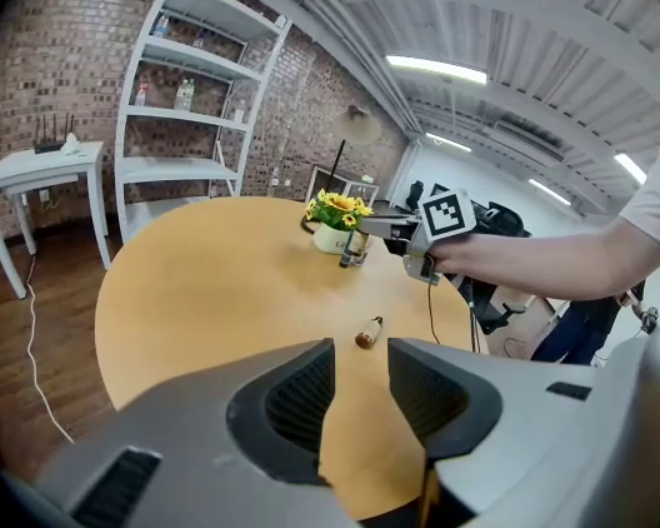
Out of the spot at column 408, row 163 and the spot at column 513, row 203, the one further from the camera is the spot at column 408, row 163.
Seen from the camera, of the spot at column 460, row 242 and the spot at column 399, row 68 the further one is the spot at column 399, row 68.
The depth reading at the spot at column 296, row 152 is 8.4 ft.
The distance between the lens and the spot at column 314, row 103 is 7.2 ft.
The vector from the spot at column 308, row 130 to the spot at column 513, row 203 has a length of 17.2 ft.
